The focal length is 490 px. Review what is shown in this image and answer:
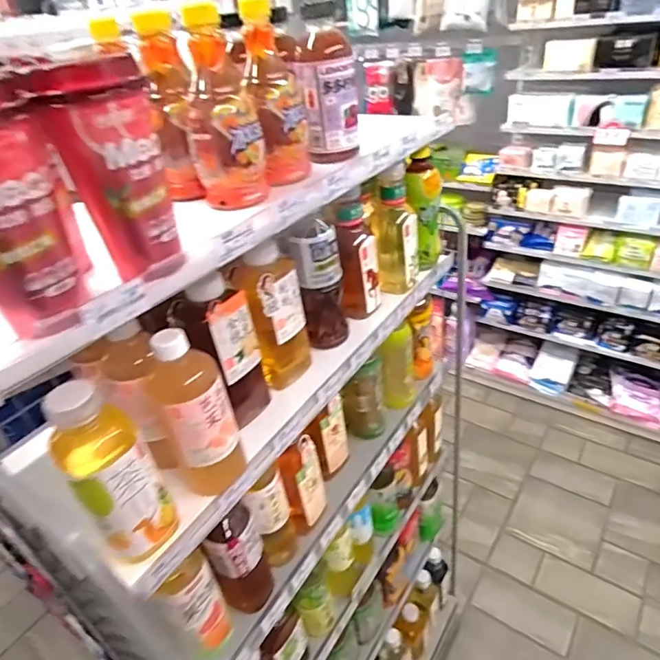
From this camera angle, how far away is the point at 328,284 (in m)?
0.646

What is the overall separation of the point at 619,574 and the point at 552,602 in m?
0.254

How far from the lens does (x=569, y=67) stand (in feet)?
5.311

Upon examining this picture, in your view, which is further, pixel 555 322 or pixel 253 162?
pixel 555 322

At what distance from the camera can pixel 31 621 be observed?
1712mm

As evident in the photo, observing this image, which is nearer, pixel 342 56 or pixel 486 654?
pixel 342 56

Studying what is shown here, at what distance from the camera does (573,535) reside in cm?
174.4

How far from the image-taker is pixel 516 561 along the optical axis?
5.567 ft

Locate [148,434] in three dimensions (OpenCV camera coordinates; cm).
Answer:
(-18.7, 10.7, 50.4)

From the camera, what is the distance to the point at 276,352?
648 millimetres

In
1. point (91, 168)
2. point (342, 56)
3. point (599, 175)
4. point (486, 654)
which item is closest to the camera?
point (91, 168)

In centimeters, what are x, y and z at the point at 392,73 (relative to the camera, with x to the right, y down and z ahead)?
(25.7, -106.1, 202.2)

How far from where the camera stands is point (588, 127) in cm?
168.3

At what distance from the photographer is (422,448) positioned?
1.048 metres

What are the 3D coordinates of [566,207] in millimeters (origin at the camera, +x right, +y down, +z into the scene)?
(882, -457, 1822)

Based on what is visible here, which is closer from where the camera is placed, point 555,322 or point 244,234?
point 244,234

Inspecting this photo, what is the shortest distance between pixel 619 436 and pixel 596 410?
5.36 inches

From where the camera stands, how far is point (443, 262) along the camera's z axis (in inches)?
34.28

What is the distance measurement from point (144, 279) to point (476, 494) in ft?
5.951

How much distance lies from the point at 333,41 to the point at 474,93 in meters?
1.565

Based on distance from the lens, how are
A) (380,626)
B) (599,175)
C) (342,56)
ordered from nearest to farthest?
(342,56)
(380,626)
(599,175)

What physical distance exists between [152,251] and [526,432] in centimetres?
207.7

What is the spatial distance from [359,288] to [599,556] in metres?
1.538
